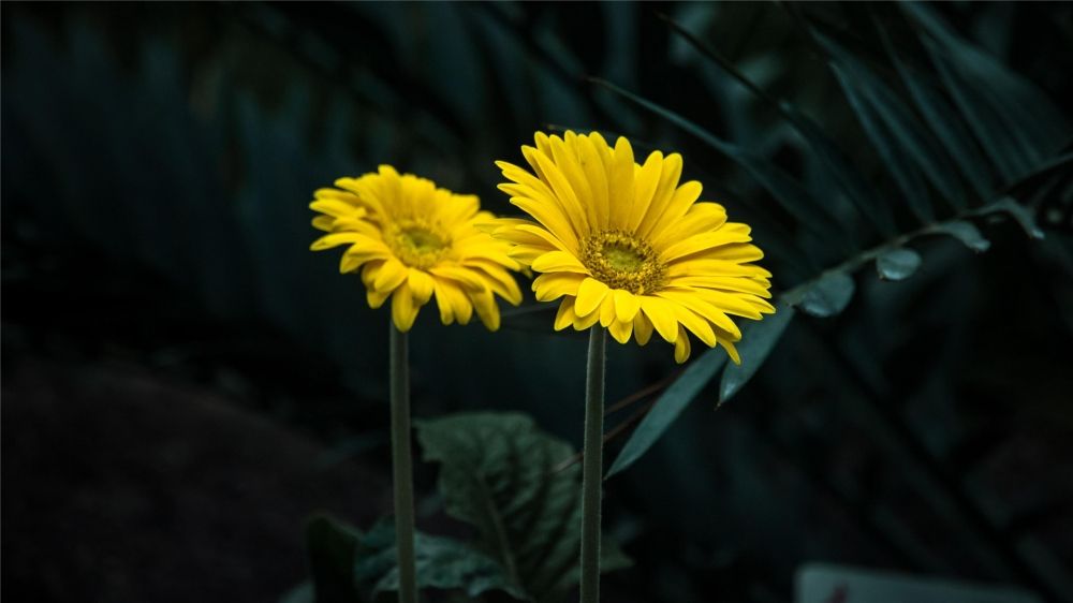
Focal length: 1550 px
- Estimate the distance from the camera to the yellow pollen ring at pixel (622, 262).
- approx. 48.3 cm
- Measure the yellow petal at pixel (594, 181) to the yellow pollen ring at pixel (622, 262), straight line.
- approx. 2.8 cm
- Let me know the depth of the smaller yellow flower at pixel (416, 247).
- approx. 52.5 cm
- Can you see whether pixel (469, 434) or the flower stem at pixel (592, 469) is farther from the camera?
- pixel (469, 434)
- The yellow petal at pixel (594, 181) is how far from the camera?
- approx. 49.0 cm
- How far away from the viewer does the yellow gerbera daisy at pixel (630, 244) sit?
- approx. 49.2 cm
